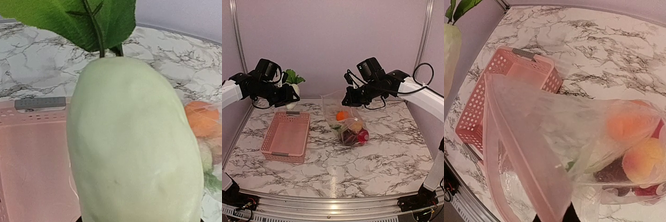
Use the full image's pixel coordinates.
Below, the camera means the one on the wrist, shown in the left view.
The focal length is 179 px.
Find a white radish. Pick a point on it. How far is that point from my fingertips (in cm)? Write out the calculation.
Where the fingertips would meet: at (138, 217), depth ≈ 9.3 cm
White radish: at (133, 163), depth ≈ 5.8 cm
Ahead = object depth − fingertip depth = 5.8 − 9.3 = -3.5 cm
Right of the fingertips ≈ -0.2 cm
Down from the fingertips ≈ -4.0 cm
Straight-line distance = √(ahead² + right² + down²) = √((-3.5)² + (-0.2)² + (-4.0)²) = 5.3 cm
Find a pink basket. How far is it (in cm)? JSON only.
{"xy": [22, 168], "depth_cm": 26.8}
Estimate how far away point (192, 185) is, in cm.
6.4
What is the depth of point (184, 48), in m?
0.527
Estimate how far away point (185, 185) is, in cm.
6.2
